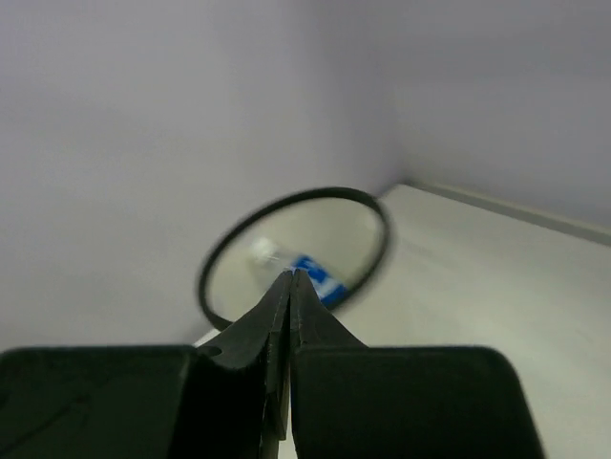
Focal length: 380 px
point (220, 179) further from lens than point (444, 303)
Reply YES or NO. YES.
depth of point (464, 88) Point (464, 88) is at a depth of 60.2cm.
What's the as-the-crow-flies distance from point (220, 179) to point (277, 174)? Point (277, 174) lies at a distance from point (220, 179) of about 10.8cm.
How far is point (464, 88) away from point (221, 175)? The vector from point (464, 88) to point (221, 175) has a length of 42.1cm.
